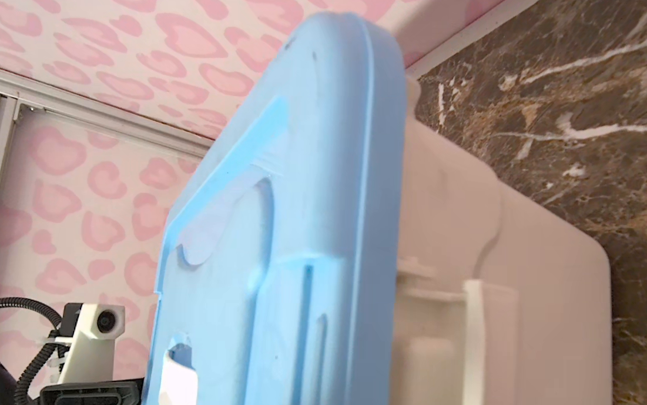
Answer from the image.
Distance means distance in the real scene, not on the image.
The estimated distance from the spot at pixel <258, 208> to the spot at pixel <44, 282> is sixty-eight centimetres.
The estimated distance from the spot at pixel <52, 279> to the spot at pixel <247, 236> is sixty-seven centimetres.
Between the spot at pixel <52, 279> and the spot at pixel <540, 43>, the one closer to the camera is the spot at pixel <540, 43>.
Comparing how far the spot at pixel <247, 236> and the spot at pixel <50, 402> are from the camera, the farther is the spot at pixel <50, 402>.
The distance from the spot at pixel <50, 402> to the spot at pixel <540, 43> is forty-four centimetres.
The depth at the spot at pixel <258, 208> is thirteen centimetres.
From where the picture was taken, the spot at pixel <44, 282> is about sixty-seven centimetres away.
